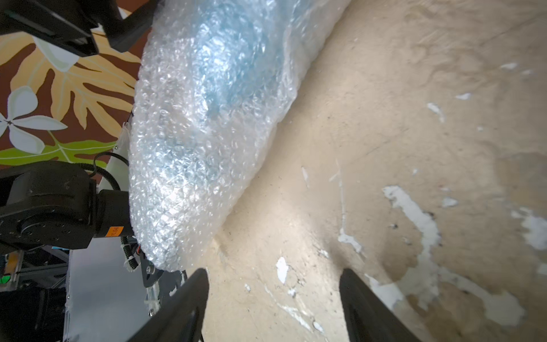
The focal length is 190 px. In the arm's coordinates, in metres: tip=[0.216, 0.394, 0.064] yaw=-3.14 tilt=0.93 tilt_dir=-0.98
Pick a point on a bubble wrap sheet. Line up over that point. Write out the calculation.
Bubble wrap sheet: pixel (228, 55)
Going straight down, the gripper lands at: (318, 264)
Error right in the picture: about -0.021 m
Error up in the picture: about 0.123 m
Picture right, in the arm's axes = (cos(yaw), sin(yaw)) = (cos(-3.14), sin(-3.14)) = (-1.000, -0.002)
Picture up, in the arm's axes = (-sin(yaw), cos(yaw)) = (0.002, -1.000)
Move = error right * picture right + error up * picture up = -0.021 * (-1.000, -0.002) + 0.123 * (0.002, -1.000) = (0.021, -0.123) m
Goal = tip + move = (0.216, 0.394) + (0.021, -0.123) = (0.237, 0.271) m
Distance to move = sqrt(0.021^2 + (-0.123)^2) = 0.125 m
Lined up before moving (within 0.02 m)? 0.125 >= 0.02, so no
